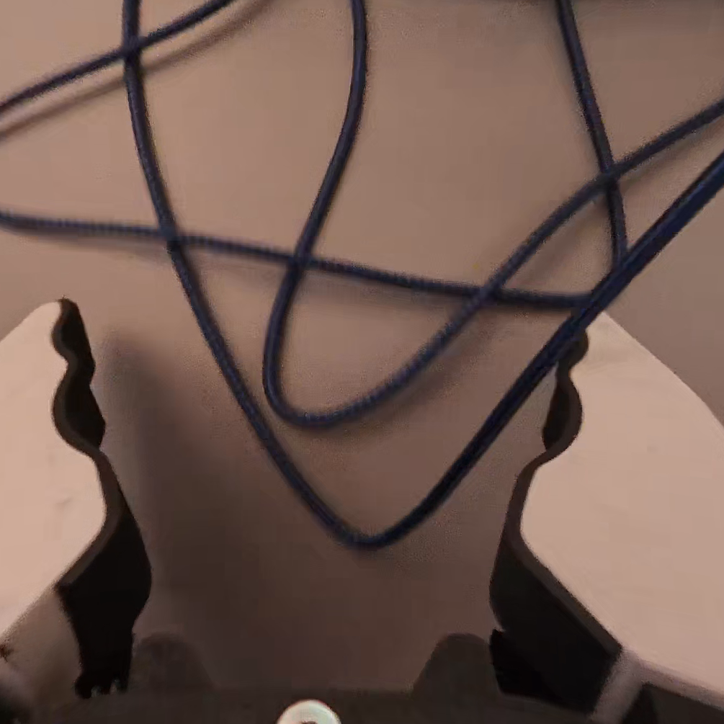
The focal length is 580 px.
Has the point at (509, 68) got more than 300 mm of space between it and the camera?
nope
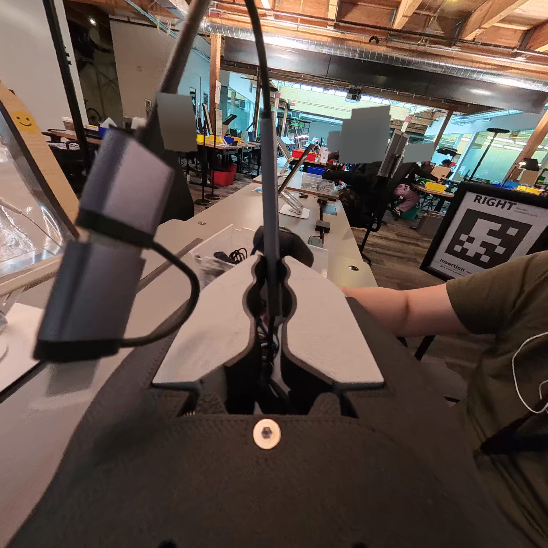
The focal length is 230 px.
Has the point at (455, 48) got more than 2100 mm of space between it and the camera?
yep
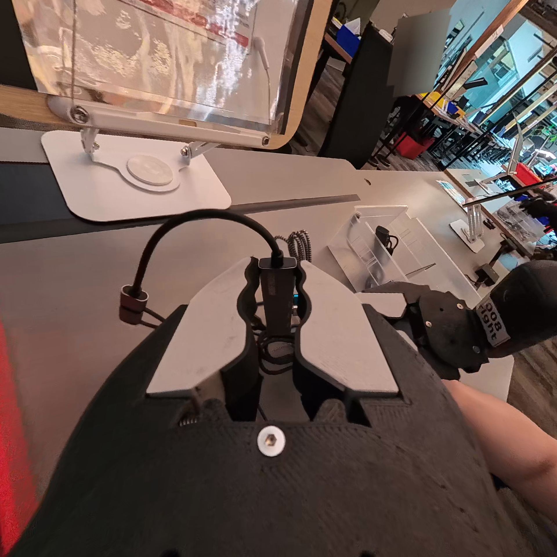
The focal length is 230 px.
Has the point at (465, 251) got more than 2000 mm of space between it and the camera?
nope
